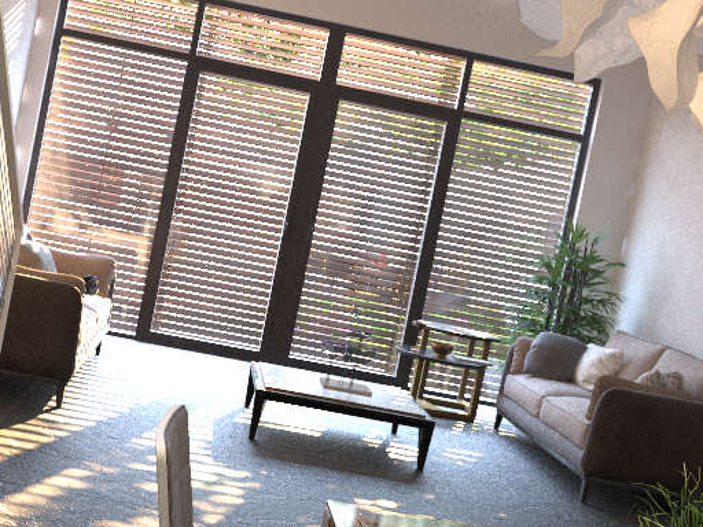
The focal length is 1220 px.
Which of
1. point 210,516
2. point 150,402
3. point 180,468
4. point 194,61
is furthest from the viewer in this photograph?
point 194,61

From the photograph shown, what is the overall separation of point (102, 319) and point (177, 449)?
19.7ft

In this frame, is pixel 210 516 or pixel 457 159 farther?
pixel 457 159

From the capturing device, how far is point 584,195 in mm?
10323

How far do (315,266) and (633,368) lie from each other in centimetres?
305

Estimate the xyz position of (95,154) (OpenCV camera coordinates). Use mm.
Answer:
(-2127, -906, 10026)

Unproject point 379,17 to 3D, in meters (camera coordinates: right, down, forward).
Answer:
(0.23, -2.03, 10.04)

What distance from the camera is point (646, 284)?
968 centimetres

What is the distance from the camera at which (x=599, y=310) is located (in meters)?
10.4

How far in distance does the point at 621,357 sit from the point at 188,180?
12.7 ft

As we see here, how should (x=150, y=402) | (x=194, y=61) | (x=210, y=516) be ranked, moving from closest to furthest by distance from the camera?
(x=210, y=516) → (x=150, y=402) → (x=194, y=61)

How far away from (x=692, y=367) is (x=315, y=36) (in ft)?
14.4

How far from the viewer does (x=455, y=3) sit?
1010 centimetres

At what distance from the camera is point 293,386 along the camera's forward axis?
23.4 ft

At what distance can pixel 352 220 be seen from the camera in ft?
33.8

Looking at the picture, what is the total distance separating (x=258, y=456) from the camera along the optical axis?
6466 mm

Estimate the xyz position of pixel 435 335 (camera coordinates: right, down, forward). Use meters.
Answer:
(0.72, 0.62, 10.43)

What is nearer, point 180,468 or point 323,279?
point 180,468

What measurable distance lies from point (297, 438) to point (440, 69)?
4243mm

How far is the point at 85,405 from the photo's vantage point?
6.88 m

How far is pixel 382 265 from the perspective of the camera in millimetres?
10341

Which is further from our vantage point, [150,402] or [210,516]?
[150,402]

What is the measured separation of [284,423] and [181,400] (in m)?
0.68
